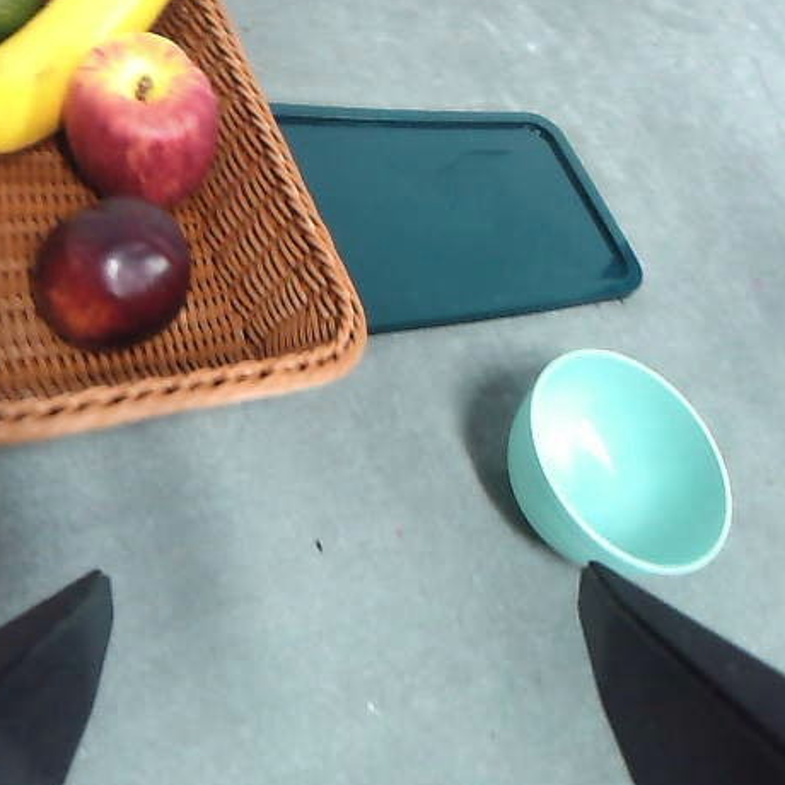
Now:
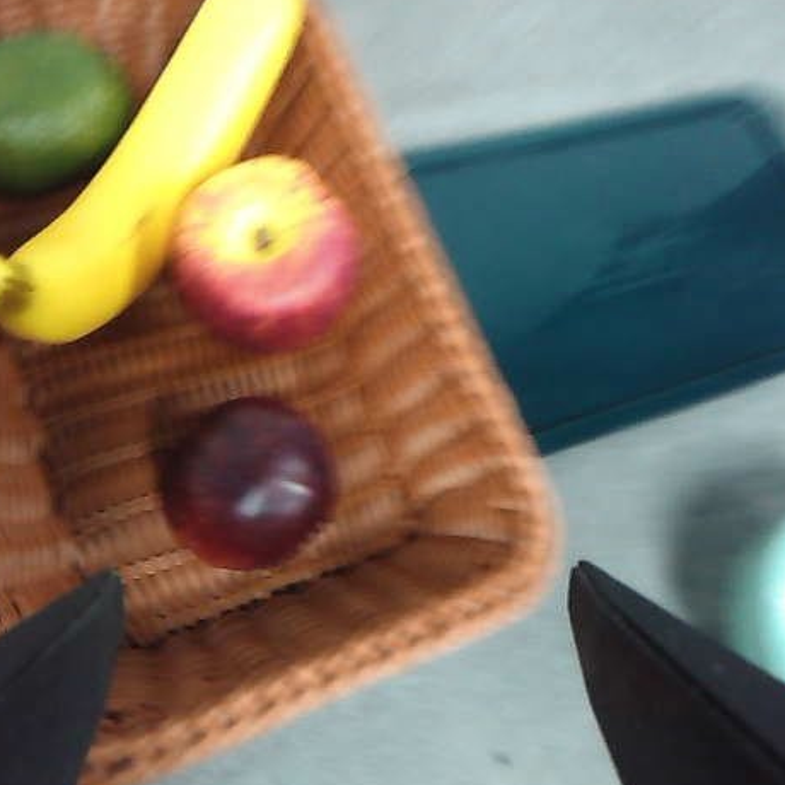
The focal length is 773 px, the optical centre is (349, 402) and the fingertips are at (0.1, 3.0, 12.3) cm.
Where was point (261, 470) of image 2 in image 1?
[128, 236]
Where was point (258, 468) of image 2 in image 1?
[125, 234]
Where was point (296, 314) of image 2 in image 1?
[163, 146]
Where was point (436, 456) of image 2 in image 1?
[272, 293]
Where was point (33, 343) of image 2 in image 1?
out of view
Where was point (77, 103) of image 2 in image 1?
out of view
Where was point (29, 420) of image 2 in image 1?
out of view
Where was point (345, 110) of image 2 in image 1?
[222, 28]
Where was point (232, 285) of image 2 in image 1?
[113, 111]
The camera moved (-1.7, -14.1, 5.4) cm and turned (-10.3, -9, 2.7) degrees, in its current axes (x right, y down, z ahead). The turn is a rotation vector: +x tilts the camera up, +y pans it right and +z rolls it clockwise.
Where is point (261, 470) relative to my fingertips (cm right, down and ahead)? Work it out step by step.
Match in image 1: (128, 236)
Lens distortion: small
Without the rotation = (128, 236) rotated by (10.3, 9, -2.7) degrees = (236, 100)
Shift in y = 100 − 470 = -370 px
Pixels from centre = 100 − 402 = -302 px
Depth = (focal length × move down − pixels from centre × move ahead) ÷ shift = (773 × (-14.1) − (-302) × 5.4) ÷ (-370) = (-10899.3 − (-1630.8)) ÷ (-370) = -9268.5 ÷ (-370) = 25.1 cm
Right of the camera = (x − centre x) × depth ÷ focal length = (261 − 349) × 25.1 ÷ 773 = -2.9 cm
Down from the camera = (y − centre y) × depth ÷ focal length = (470 − 402) × 25.1 ÷ 773 = 2.2 cm
From the fingertips = (right, down, depth) − fingertips = (-2.9, 2.2, 25.1) − (0.1, 3.0, 12.3) = (-3.0, -0.8, 12.8) cm
Would closing now pinch that exact spot? no
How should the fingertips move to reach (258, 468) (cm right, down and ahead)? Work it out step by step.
Match in image 1: (125, 234)
Lens distortion: small
Without the rotation = (125, 234) rotated by (10.3, 9, -2.7) degrees = (232, 98)
Shift in y = 98 − 468 = -370 px
Pixels from centre = 98 − 402 = -304 px
Depth = (focal length × move down − pixels from centre × move ahead) ÷ shift = (773 × (-14.1) − (-304) × 5.4) ÷ (-370) = (-10899.3 − (-1641.6)) ÷ (-370) = -9257.7 ÷ (-370) = 25.0 cm
Right of the camera = (x − centre x) × depth ÷ focal length = (258 − 349) × 25.0 ÷ 773 = -2.9 cm
Down from the camera = (y − centre y) × depth ÷ focal length = (468 − 402) × 25.0 ÷ 773 = 2.1 cm
From the fingertips = (right, down, depth) − fingertips = (-2.9, 2.1, 25.0) − (0.1, 3.0, 12.3) = (-3.0, -0.9, 12.7) cm
Would closing now pinch that exact spot? no
